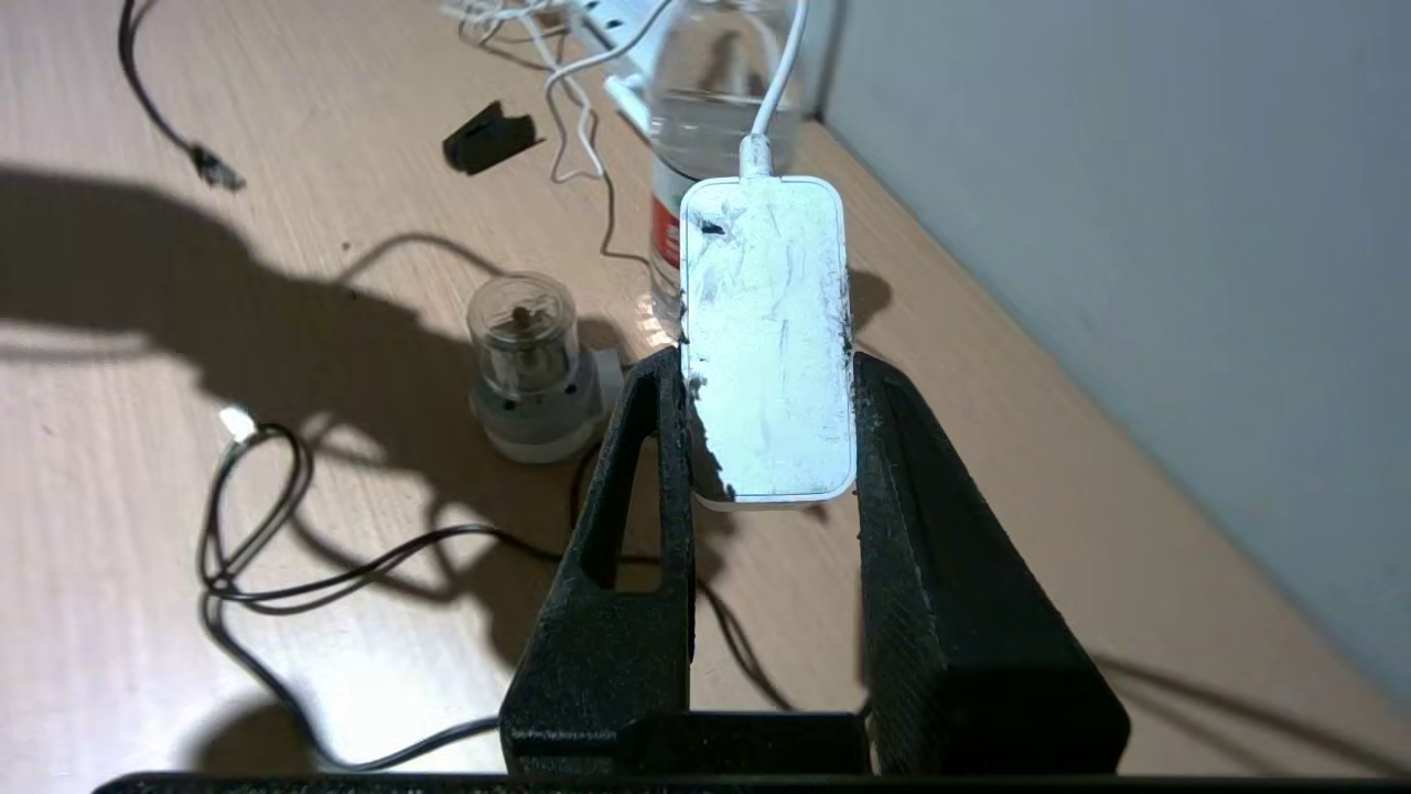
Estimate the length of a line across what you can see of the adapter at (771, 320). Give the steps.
Actual size ≈ 2.6 cm
Opposite edges: (682, 325), (850, 317)
Size in the image = √((850 − 682)² + (325 − 317)²) = 168 px
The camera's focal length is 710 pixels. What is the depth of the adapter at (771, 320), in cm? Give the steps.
Distance from the camera = focal length × actual size / size in the image = 710 × 2.6 / 168 = 11.0 cm
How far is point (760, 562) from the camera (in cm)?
34.3
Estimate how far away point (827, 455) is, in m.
0.11
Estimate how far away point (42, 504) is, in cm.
34.8
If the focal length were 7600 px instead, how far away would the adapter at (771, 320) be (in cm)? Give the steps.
Distance from the camera = focal length × actual size / size in the image = 7600 × 2.6 / 168 = 117.6 cm
